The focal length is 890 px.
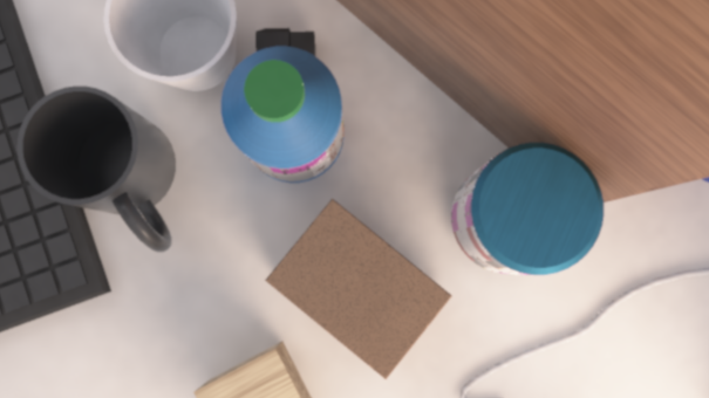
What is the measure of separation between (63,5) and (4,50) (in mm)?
51

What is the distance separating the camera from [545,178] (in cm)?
48.6

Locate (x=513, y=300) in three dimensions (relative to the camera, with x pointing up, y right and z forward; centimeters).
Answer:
(-6.7, 10.6, 59.0)

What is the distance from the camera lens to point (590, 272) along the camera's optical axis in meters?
0.591

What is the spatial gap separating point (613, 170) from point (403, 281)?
0.437ft

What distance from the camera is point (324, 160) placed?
538 millimetres

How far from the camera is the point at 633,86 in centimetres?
35.3

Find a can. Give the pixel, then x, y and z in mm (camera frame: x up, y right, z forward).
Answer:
(529, 211), at (-7, 96, 484)

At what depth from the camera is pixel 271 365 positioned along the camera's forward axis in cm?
53.3

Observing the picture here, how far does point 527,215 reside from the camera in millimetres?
484

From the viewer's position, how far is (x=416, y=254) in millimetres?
592

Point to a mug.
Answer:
(95, 155)

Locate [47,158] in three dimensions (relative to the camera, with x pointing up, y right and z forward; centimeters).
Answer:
(2.4, -18.3, 53.1)

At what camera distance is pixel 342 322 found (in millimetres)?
509

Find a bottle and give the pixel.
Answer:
(285,114)

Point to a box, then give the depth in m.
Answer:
(359,288), 0.510 m
